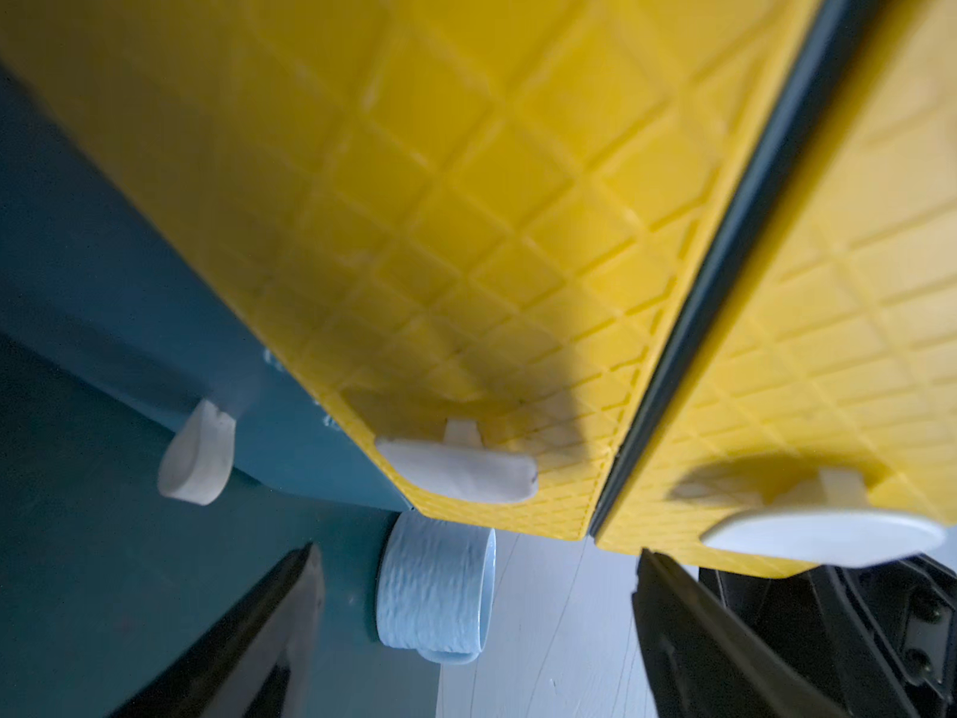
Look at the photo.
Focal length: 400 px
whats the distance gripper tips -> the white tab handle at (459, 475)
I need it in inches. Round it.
1in
